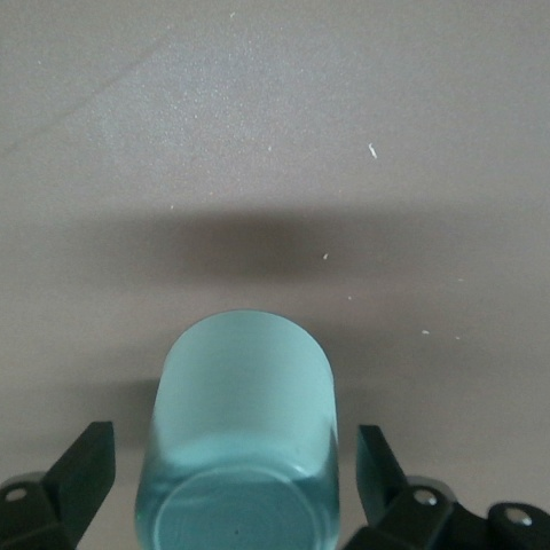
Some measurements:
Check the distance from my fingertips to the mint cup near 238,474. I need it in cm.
5.4 centimeters
